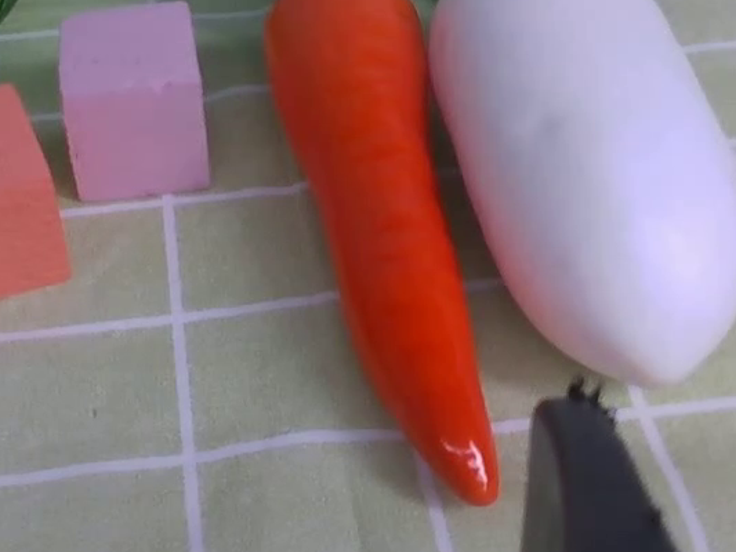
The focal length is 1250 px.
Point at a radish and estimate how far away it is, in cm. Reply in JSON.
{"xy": [586, 151], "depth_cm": 27.5}
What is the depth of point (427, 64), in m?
0.34
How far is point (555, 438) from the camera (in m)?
0.11
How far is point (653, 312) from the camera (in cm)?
26.3
